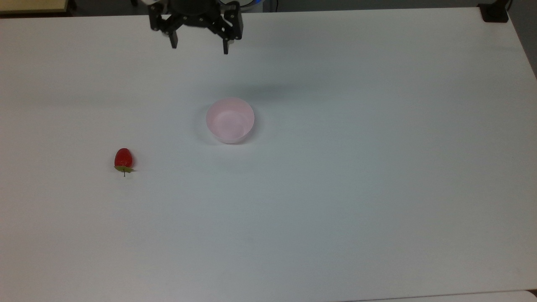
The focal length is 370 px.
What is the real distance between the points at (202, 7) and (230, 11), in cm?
5.0
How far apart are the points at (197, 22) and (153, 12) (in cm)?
7.0
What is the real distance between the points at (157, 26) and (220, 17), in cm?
10.4
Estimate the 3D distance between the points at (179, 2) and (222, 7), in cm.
7.5
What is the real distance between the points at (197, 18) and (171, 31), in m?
0.066
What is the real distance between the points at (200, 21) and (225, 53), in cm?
9.0
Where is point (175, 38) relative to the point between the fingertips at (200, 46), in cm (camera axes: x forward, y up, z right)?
-1.1, 1.1, -4.2
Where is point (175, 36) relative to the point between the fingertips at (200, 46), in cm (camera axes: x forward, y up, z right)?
-1.7, 1.4, -4.1
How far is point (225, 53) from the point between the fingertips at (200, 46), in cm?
4.8
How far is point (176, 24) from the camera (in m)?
0.602
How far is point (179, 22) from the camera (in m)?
0.597
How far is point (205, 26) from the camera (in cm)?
59.9
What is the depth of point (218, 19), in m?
0.617
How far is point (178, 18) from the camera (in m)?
0.589
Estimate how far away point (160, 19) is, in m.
0.627
